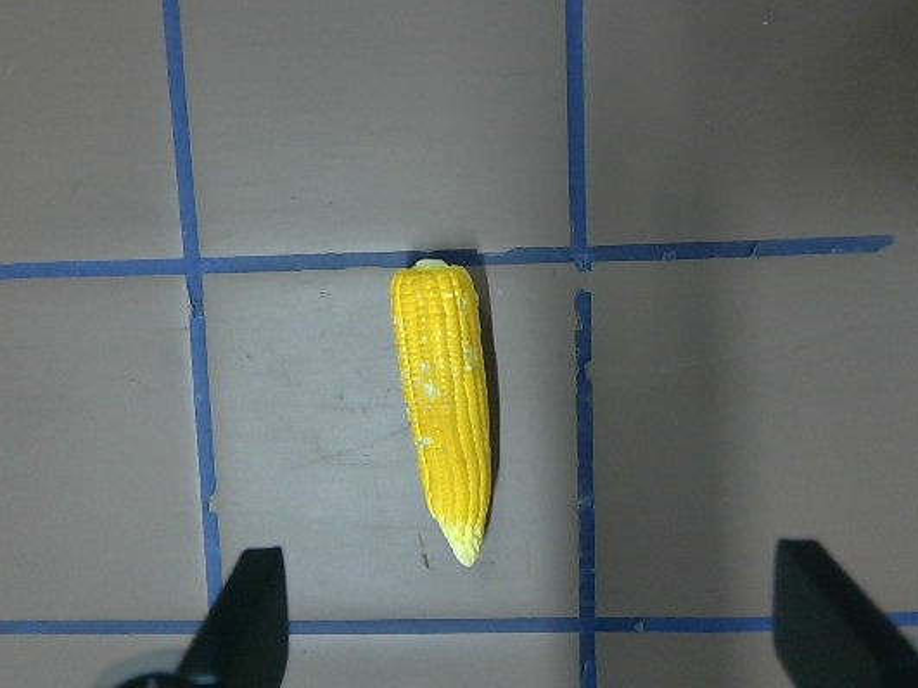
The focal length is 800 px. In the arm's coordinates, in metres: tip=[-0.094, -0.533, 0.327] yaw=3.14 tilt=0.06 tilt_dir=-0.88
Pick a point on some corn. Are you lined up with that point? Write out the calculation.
Corn: at (434, 303)
Spot straight below the gripper: (505, 330)
Gap right in the image ≈ -0.040 m
Gap up in the image ≈ 0.023 m
Image right, in the arm's axes = (cos(yaw), sin(yaw)) = (cos(3.14), sin(3.14)) = (-1.000, 0.002)
Image up, in the arm's axes = (-sin(yaw), cos(yaw)) = (-0.002, -1.000)
Move = gap right × image right + gap up × image up = -0.040 × (-1.000, 0.002) + 0.023 × (-0.002, -1.000) = (0.040, -0.023) m
Goal = tip + move = (-0.094, -0.533) + (0.040, -0.023) = (-0.054, -0.556) m
Length of the move = √(0.040² + (-0.023)²) = 0.046 m
Lined up (within 0.02 m)? 0.046 ≥ 0.02, so no
